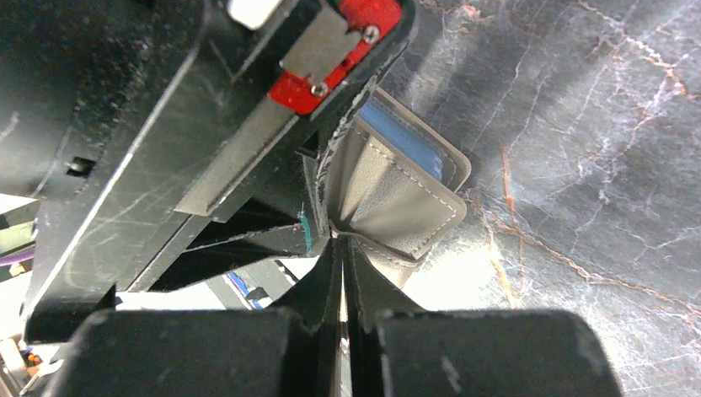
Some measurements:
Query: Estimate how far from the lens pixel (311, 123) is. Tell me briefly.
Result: That's 5.4 centimeters.
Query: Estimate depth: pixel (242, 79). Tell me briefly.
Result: Roughly 4.4 centimeters from the viewpoint.
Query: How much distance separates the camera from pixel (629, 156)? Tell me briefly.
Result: Maybe 9.2 centimeters.
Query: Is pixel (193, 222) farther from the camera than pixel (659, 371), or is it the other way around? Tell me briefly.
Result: Farther: pixel (659, 371)
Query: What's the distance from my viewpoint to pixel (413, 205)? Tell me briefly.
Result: I'd say 12.9 centimeters.
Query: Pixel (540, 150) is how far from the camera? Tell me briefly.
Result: Around 10.5 centimeters.
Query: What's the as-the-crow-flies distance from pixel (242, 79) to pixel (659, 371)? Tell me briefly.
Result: The distance is about 14.4 centimeters.
